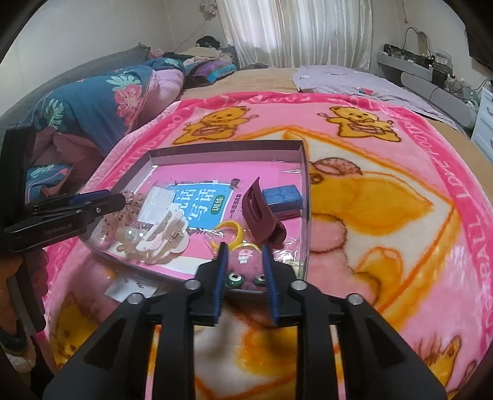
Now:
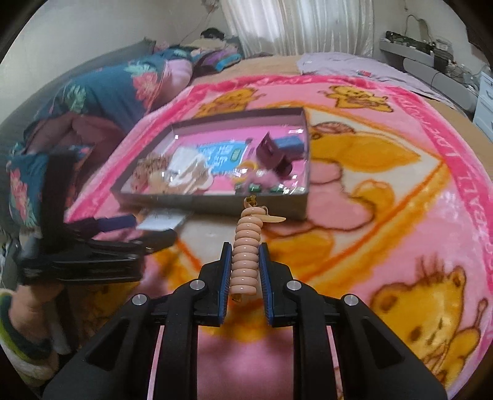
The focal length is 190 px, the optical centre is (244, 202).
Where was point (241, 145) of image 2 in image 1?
[225, 190]
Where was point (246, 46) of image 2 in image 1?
[241, 56]
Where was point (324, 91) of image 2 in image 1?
[324, 113]
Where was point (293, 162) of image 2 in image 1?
[288, 222]
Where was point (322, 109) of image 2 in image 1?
[322, 138]
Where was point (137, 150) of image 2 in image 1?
[115, 176]
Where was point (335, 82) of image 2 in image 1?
[336, 101]
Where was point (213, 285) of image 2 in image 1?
on the gripper
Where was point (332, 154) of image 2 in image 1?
[335, 207]
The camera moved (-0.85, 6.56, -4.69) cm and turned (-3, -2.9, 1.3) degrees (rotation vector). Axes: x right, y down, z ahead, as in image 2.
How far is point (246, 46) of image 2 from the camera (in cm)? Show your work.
Same point in image 1: (241, 56)
Lens distortion: too large to triangulate
Depth ≈ 192.5 cm
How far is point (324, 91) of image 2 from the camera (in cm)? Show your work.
Same point in image 1: (324, 113)
Lens distortion: too large to triangulate
Depth ≈ 44.9 cm
